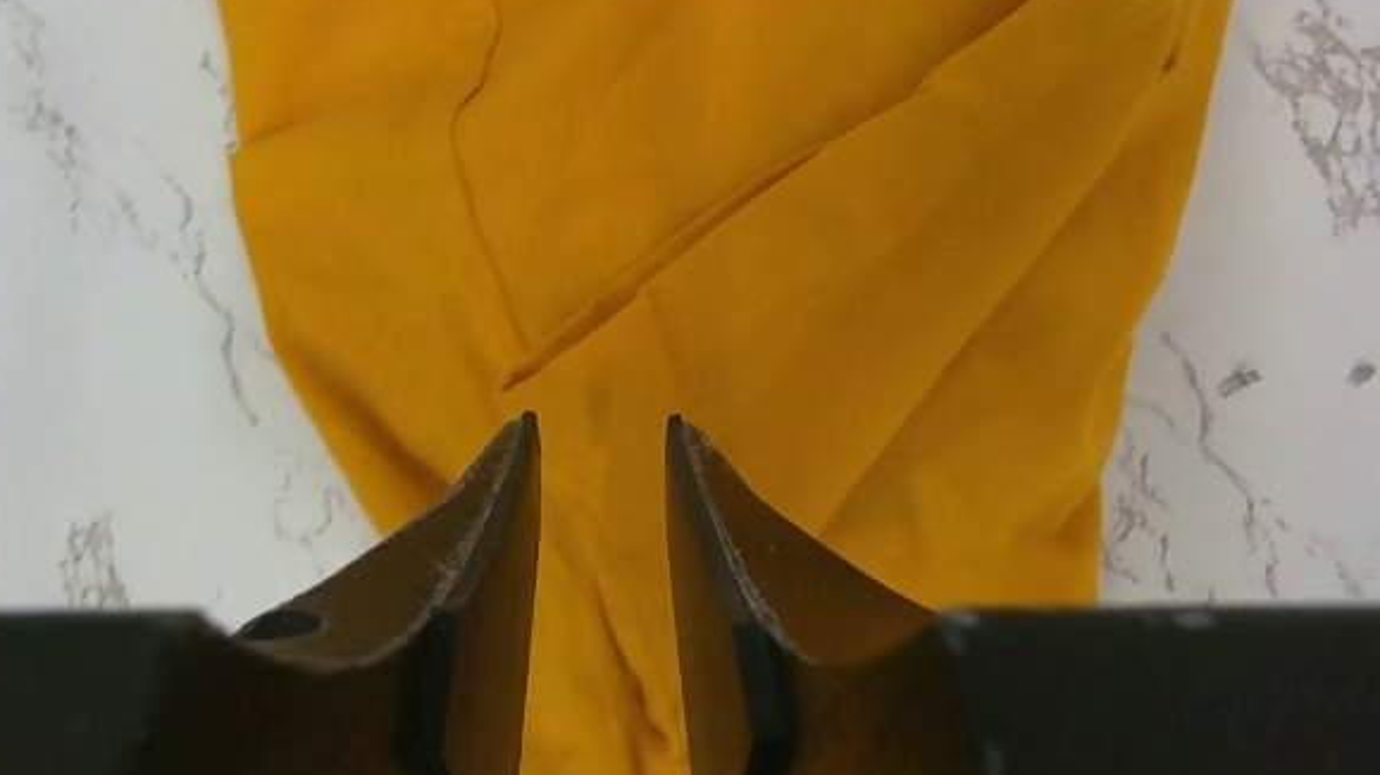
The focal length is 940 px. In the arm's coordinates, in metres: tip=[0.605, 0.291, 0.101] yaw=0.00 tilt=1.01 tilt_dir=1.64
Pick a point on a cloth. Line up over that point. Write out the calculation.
Cloth: pixel (759, 98)
Spot straight below the gripper: (623, 446)
Gap right in the image ≈ 0.029 m
Gap up in the image ≈ 0.075 m
Image right, in the arm's axes = (cos(yaw), sin(yaw)) = (cos(0.00), sin(0.00)) = (1.000, 0.000)
Image up, in the arm's axes = (-sin(yaw), cos(yaw)) = (0.000, 1.000)
Move = gap right * image right + gap up * image up = 0.029 * (1.000, 0.000) + 0.075 * (0.000, 1.000) = (0.029, 0.075) m
New position = tip + move = (0.605, 0.291) + (0.029, 0.075) = (0.634, 0.366) m
Length of the move = sqrt(0.029^2 + 0.075^2) = 0.080 m
Lined up to begin with (within 0.02 m)? 0.080 >= 0.02, so no
